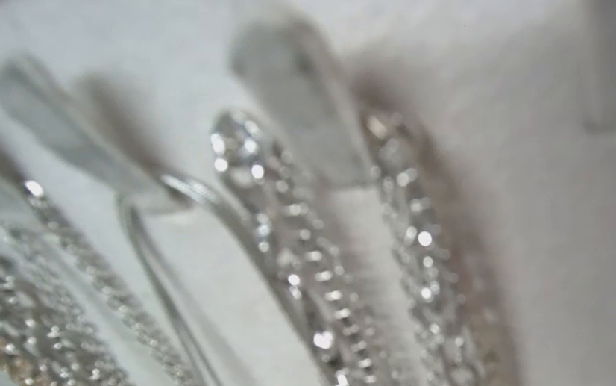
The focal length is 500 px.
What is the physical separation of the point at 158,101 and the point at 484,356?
0.149ft

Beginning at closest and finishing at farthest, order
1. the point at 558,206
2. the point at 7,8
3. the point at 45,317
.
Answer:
the point at 558,206
the point at 7,8
the point at 45,317

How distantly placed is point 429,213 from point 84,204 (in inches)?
1.92

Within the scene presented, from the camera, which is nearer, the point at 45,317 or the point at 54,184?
the point at 54,184

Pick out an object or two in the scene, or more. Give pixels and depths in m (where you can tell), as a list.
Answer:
- jewelry chain [322,336]
- hook [294,87]: 0.053 m
- thinner chain [187,380]

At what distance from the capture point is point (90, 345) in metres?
0.098

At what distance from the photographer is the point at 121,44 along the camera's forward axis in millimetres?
61

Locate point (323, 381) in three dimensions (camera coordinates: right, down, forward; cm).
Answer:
(0.2, 2.6, 7.2)

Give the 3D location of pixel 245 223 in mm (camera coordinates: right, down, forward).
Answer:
(-7, 4, 65)

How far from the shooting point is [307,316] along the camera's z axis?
0.220ft

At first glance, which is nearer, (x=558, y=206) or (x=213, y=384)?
(x=558, y=206)

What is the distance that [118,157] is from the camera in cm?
6.9

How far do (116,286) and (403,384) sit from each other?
0.154 ft

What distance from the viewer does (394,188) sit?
0.175ft

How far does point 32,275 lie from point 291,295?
2.00 inches

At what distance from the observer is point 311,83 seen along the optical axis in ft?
0.170

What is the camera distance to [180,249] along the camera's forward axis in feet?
0.242

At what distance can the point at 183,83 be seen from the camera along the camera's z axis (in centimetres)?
6.0
